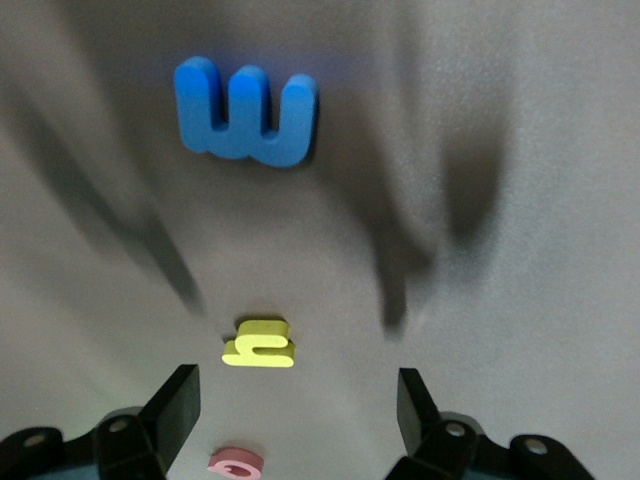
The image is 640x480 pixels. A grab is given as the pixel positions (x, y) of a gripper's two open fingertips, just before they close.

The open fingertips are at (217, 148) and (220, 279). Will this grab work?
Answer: No

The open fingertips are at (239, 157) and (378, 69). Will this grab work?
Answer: No

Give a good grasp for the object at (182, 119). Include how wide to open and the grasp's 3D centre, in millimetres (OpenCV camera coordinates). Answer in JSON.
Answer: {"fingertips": [[158, 166], [374, 55]], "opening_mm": 73, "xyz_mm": [-20, -35, 107]}

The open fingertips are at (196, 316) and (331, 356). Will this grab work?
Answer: Yes

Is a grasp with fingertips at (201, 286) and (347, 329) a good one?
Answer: No

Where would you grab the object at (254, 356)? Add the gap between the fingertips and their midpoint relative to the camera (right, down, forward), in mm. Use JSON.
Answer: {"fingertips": [[238, 301], [279, 370]], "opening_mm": 48, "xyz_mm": [-27, 41, 169]}

